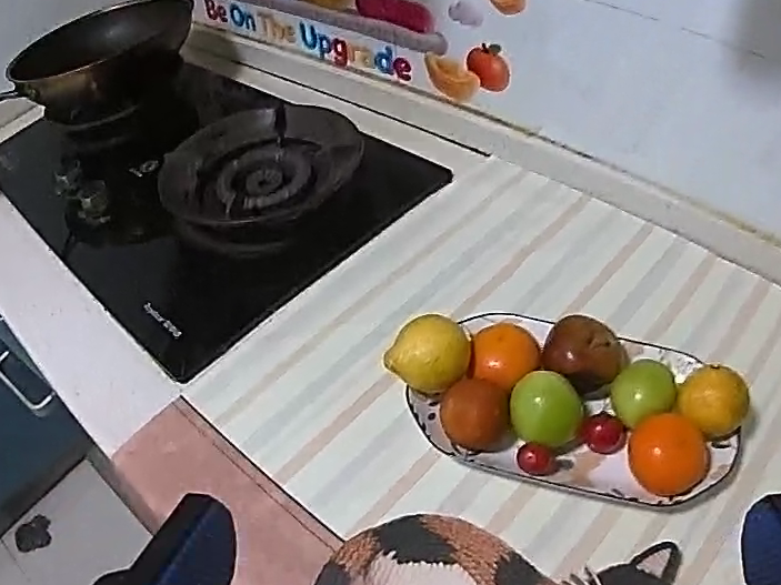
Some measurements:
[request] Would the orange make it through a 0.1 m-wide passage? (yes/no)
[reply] yes
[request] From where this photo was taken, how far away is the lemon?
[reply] roughly 0.518 m
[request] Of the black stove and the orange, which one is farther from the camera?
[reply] the black stove
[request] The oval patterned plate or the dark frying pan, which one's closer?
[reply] the oval patterned plate
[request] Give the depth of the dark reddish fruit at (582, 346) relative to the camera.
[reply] roughly 0.540 m
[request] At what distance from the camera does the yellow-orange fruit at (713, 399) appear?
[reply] roughly 0.500 m
